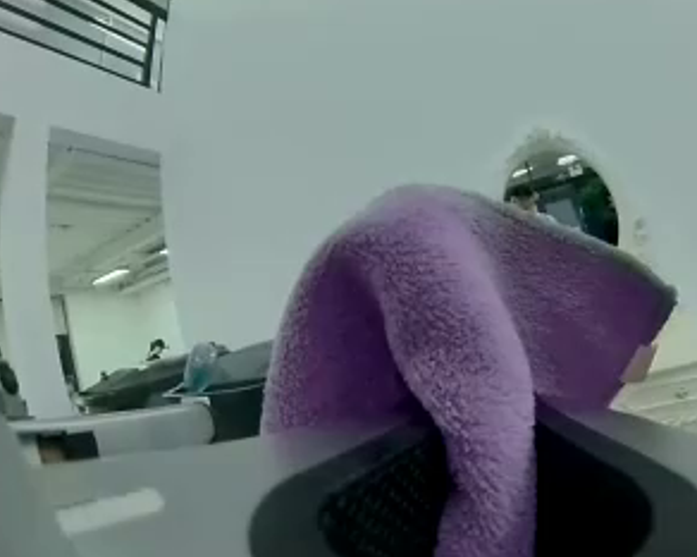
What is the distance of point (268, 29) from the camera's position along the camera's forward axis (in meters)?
1.932

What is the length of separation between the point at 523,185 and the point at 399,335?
54.23 inches

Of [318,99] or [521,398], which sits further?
[318,99]

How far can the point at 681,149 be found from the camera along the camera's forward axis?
2.877ft

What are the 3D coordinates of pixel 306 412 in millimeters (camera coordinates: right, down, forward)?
(-15, 43, 122)

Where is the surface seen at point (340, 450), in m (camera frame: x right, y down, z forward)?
(-0.004, 0.039, 0.085)

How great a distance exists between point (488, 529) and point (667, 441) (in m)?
0.050

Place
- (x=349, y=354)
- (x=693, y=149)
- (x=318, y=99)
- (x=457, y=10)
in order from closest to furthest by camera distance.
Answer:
(x=349, y=354) < (x=693, y=149) < (x=457, y=10) < (x=318, y=99)

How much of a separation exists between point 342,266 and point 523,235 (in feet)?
0.178

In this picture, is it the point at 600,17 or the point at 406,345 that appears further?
the point at 600,17

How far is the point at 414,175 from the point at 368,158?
9.48 inches

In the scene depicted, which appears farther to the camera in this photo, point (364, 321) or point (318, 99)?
point (318, 99)

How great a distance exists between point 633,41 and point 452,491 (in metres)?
1.670

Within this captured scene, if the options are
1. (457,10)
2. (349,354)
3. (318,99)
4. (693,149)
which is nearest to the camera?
(349,354)

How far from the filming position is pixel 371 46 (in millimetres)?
1558

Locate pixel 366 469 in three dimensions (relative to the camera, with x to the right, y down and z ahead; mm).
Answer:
(2, 39, 74)

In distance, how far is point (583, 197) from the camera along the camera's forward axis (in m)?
1.136

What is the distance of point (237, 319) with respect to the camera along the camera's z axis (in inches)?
83.64

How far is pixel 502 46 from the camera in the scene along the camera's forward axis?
1.222 m

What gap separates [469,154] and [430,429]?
141.8 cm

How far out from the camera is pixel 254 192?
6.560 feet

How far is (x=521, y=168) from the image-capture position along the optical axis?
4.089 ft

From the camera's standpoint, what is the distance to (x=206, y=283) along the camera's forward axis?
2.246 m
